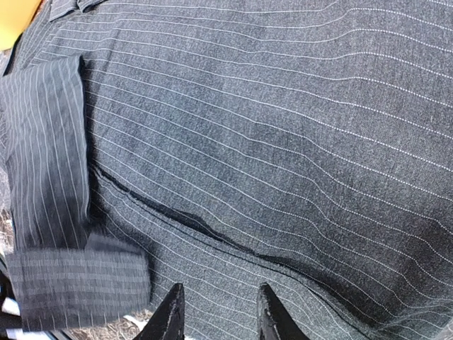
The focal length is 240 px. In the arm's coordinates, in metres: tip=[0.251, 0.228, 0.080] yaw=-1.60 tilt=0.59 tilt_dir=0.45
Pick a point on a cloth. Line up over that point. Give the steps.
Cloth: at (270, 137)
Where the gripper would land: (247, 258)
Gap right in the picture ≈ 0.016 m
Gap up in the picture ≈ 0.072 m
Picture right, in the arm's axes = (cos(yaw), sin(yaw)) = (cos(-1.60), sin(-1.60)) = (-0.029, -1.000)
Picture up, in the arm's axes = (-sin(yaw), cos(yaw)) = (1.000, -0.029)
Move = gap right * picture right + gap up * picture up = 0.016 * (-0.029, -1.000) + 0.072 * (1.000, -0.029) = (0.072, -0.018) m
New position = tip + move = (0.251, 0.228) + (0.072, -0.018) = (0.323, 0.210) m
Distance to move = sqrt(0.072^2 + (-0.018)^2) = 0.074 m
Already lined up (within 0.02 m)? 0.074 >= 0.02, so no
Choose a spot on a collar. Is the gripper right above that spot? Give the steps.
Collar: at (61, 8)
Where the gripper would land: (247, 258)
Gap right in the picture ≈ -0.240 m
Gap up in the picture ≈ 0.283 m
Picture right, in the arm's axes = (cos(yaw), sin(yaw)) = (cos(-1.60), sin(-1.60)) = (-0.029, -1.000)
Picture up, in the arm's axes = (-sin(yaw), cos(yaw)) = (1.000, -0.029)
Move = gap right * picture right + gap up * picture up = -0.240 * (-0.029, -1.000) + 0.283 * (1.000, -0.029) = (0.290, 0.232) m
New position = tip + move = (0.251, 0.228) + (0.290, 0.232) = (0.541, 0.460) m
Distance to move = sqrt(0.290^2 + 0.232^2) = 0.371 m
Lined up (within 0.02 m)? 0.371 >= 0.02, so no
